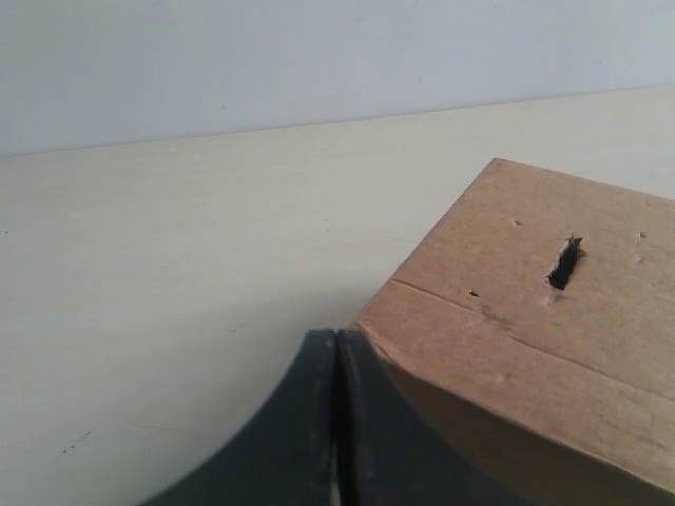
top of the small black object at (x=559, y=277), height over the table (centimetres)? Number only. 11.3
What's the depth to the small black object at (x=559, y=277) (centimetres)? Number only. 23.7
